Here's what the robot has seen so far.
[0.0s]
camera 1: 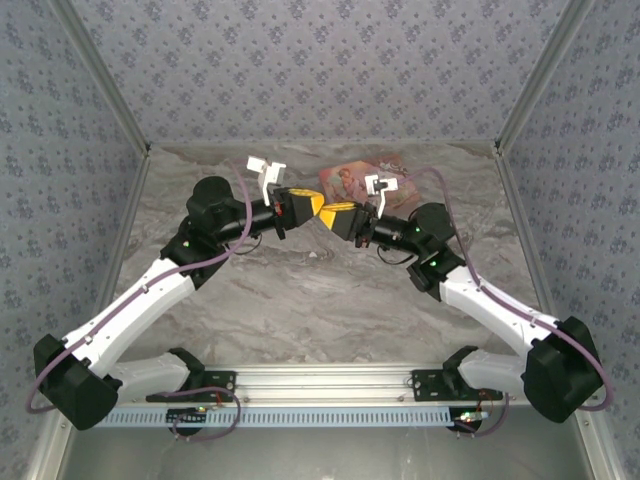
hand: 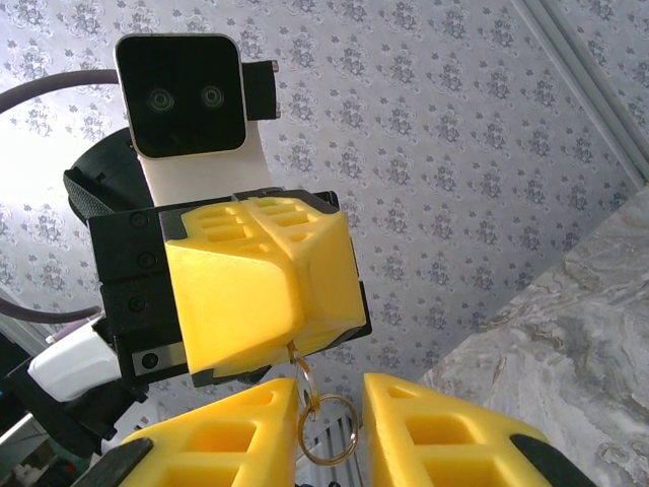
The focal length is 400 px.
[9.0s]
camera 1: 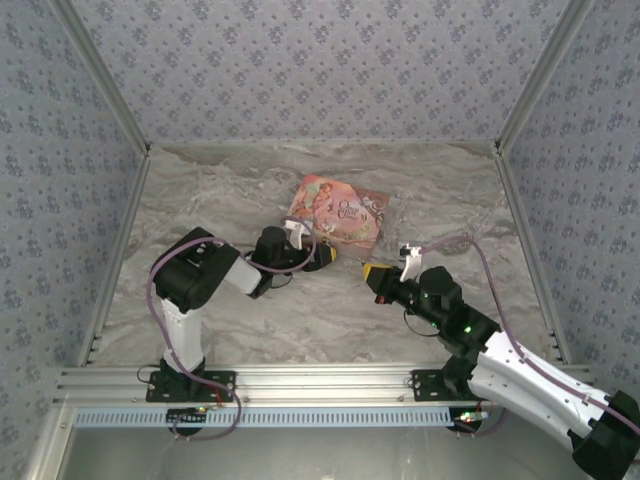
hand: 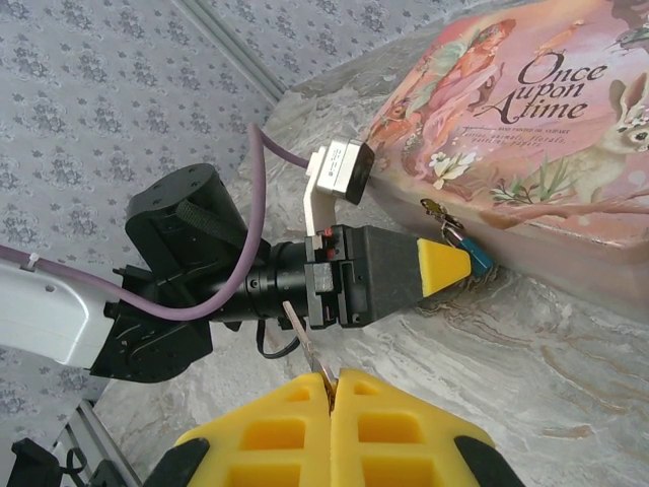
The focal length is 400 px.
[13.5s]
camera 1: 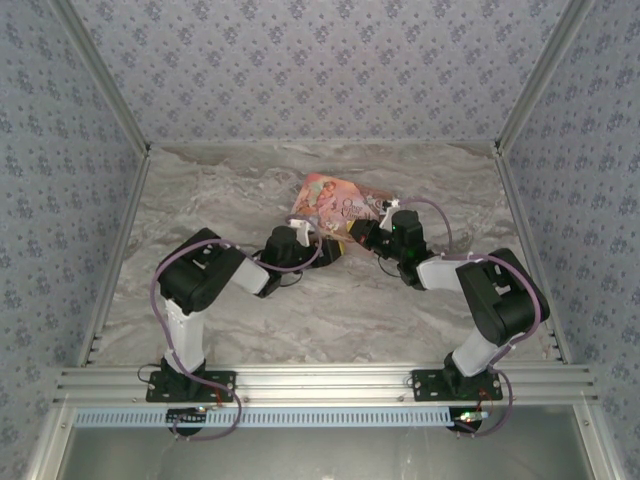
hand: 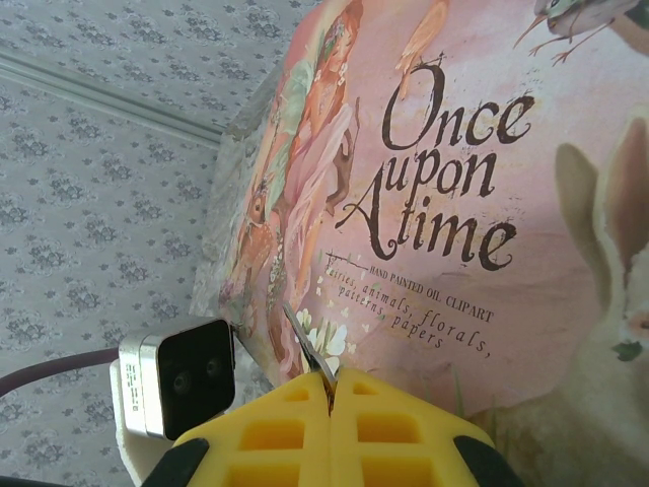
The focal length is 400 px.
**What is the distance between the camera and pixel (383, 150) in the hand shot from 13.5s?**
~124 mm

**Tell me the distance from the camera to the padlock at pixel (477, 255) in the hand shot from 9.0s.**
~259 mm

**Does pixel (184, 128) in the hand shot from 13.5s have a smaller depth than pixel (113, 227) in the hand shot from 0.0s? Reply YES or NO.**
NO

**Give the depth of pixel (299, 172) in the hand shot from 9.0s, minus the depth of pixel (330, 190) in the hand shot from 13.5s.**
441 mm

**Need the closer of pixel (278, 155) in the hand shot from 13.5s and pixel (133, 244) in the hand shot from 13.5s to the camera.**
pixel (278, 155) in the hand shot from 13.5s

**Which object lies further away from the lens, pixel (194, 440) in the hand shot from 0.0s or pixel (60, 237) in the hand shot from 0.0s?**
pixel (60, 237) in the hand shot from 0.0s

